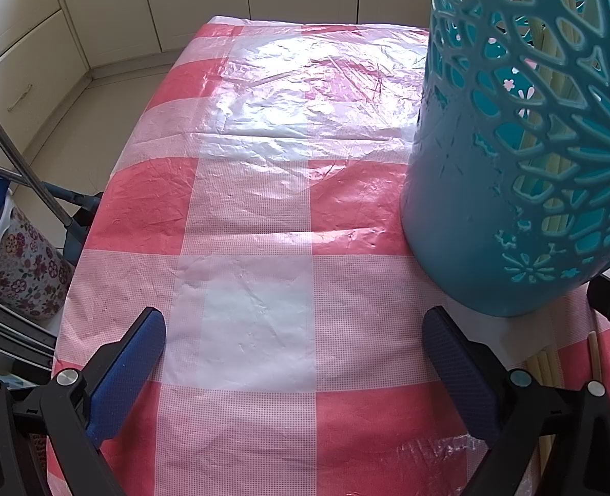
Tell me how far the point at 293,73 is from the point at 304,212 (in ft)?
0.416

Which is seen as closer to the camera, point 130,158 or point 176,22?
point 130,158

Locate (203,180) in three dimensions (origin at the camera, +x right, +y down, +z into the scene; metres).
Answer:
(-0.052, -0.034, 0.154)

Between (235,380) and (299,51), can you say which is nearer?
(235,380)

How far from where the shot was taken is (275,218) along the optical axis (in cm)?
14.5

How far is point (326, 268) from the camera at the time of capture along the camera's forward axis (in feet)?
0.439

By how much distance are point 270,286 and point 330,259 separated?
0.028 metres

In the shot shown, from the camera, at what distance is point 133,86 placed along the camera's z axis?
0.995 metres

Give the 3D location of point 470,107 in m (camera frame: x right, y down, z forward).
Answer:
(0.043, -0.035, 0.068)

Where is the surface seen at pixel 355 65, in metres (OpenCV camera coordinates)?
(0.042, -0.143, 0.218)

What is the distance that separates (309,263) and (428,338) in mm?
58

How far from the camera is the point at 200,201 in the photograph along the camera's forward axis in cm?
14.8

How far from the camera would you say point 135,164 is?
160 millimetres

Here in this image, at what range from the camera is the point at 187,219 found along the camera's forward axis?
143 mm

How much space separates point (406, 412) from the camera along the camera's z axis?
10.4 cm

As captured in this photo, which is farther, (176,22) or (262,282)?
(176,22)

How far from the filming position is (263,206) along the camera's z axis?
14.8 cm

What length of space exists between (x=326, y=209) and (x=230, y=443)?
0.110 meters

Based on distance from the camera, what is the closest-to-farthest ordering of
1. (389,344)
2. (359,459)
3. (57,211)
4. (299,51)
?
(359,459)
(389,344)
(299,51)
(57,211)

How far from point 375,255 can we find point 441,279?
0.031 meters

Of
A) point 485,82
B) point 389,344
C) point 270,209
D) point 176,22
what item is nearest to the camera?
point 485,82

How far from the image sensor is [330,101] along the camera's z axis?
19.1cm

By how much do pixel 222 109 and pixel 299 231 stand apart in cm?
10.2
